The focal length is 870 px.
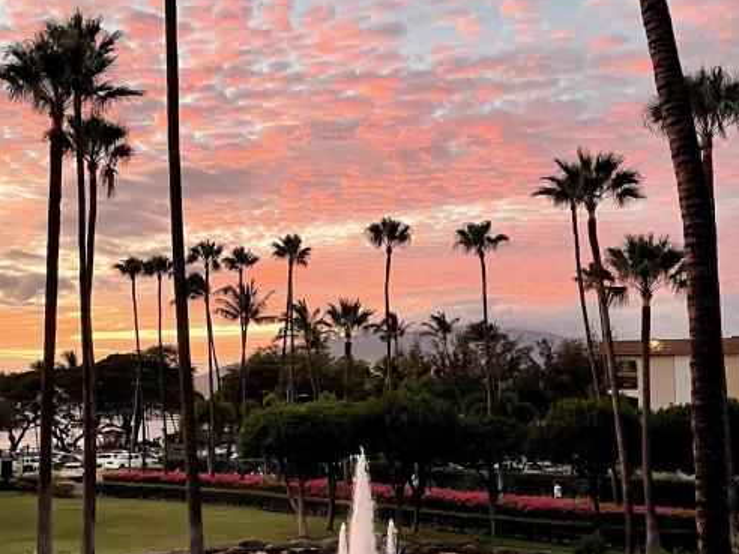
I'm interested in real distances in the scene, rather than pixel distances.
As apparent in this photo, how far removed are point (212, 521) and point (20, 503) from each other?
1396cm

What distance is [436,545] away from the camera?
99.0 ft

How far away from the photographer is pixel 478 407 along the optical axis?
51792 millimetres

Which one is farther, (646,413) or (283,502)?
(283,502)

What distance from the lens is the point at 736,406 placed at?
3392cm

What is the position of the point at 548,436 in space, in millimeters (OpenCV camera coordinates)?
(6576, 5865, 32423)

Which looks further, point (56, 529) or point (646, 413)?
point (56, 529)

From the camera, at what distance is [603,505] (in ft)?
110

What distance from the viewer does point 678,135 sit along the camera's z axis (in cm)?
941

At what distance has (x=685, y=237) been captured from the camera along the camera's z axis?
9.16 metres

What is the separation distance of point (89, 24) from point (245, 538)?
20.4 meters

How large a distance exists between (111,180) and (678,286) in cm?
1884

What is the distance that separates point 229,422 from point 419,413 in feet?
143

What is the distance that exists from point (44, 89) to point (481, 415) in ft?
74.0

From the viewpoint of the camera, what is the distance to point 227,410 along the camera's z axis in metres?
67.8

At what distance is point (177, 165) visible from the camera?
18.0 meters

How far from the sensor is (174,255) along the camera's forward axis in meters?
17.6

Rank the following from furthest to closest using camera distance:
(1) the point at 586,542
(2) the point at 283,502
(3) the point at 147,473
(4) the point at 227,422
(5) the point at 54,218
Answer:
(4) the point at 227,422, (3) the point at 147,473, (2) the point at 283,502, (1) the point at 586,542, (5) the point at 54,218

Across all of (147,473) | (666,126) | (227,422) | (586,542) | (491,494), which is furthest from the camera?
(227,422)

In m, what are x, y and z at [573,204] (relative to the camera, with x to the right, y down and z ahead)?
(7.07, -2.51, 30.86)

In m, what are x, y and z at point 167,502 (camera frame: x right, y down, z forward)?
(-11.05, 12.33, 46.69)

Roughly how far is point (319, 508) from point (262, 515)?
2.68m

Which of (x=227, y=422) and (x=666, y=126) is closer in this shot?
(x=666, y=126)
